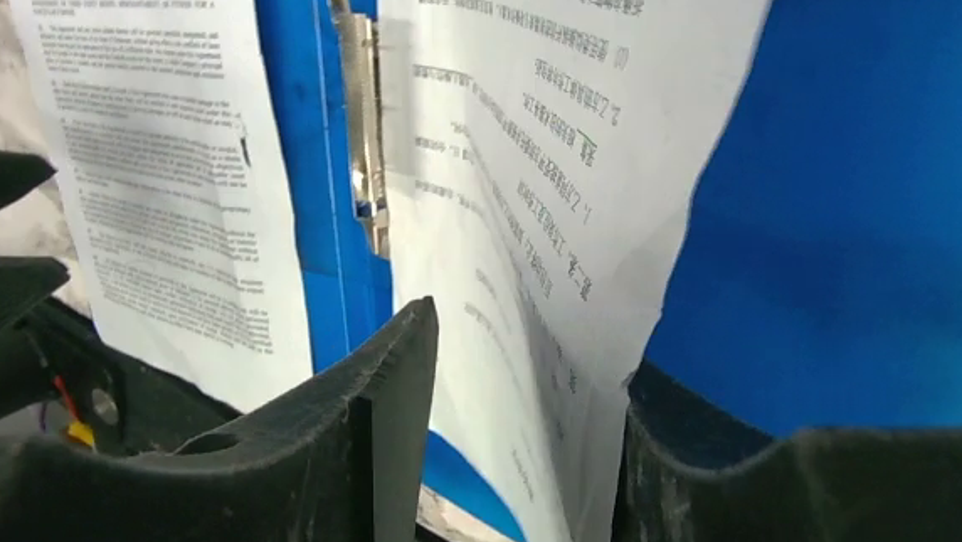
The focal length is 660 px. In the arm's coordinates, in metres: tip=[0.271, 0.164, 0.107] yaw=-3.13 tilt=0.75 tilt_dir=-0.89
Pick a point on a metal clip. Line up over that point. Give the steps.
Metal clip: at (357, 29)
Spot straight below the gripper: (645, 219)
Offset right in the image ≈ -0.100 m
Offset up in the image ≈ 0.063 m
Image right, in the arm's axes = (cos(yaw), sin(yaw)) = (cos(-3.13), sin(-3.13)) = (-1.000, -0.012)
Image up, in the arm's axes = (-sin(yaw), cos(yaw)) = (0.012, -1.000)
Move = offset right * image right + offset up * image up = -0.100 * (-1.000, -0.012) + 0.063 * (0.012, -1.000) = (0.101, -0.062) m
New position = tip + move = (0.271, 0.164) + (0.101, -0.062) = (0.372, 0.102) m
Distance to move = sqrt(0.101^2 + (-0.062)^2) = 0.119 m
Lined up to begin with (within 0.02 m)? 0.119 >= 0.02, so no
